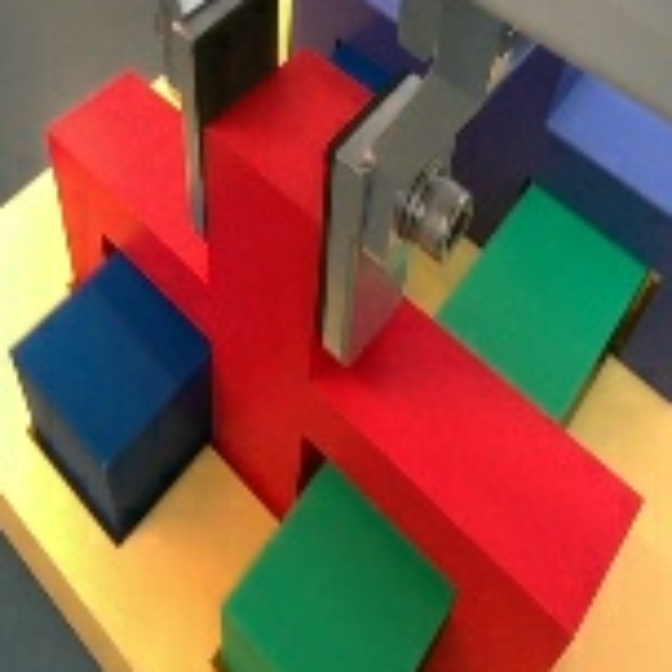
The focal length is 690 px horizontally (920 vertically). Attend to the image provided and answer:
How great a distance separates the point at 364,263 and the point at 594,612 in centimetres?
10.6

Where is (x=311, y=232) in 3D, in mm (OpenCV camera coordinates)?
(-5, -14, 126)

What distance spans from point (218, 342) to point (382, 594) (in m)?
0.06

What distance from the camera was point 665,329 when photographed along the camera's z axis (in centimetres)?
20.9

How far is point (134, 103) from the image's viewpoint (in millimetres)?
189

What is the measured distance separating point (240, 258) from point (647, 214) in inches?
4.55

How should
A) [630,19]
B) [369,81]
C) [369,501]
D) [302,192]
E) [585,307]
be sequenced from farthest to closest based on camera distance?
[369,81]
[585,307]
[369,501]
[302,192]
[630,19]

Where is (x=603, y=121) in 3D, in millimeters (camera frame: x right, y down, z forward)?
(74, -45, 207)

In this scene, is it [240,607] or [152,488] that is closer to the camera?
[240,607]

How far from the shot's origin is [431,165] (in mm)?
117

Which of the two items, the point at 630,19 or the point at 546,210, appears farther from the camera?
the point at 546,210

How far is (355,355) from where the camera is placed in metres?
0.14

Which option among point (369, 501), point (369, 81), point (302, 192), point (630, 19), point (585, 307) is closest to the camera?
point (630, 19)

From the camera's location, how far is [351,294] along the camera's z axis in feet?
0.42

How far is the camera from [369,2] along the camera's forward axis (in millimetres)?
223

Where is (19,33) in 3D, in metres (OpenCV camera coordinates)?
(-0.162, -0.117, 0.345)

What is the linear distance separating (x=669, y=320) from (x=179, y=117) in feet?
0.47

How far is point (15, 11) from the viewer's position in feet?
1.16

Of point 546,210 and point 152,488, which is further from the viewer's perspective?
point 546,210

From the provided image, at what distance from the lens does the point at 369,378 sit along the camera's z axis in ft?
0.49

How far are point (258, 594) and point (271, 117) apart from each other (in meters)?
0.07

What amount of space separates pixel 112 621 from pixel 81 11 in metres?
0.28

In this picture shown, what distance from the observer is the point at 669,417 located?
0.709 feet
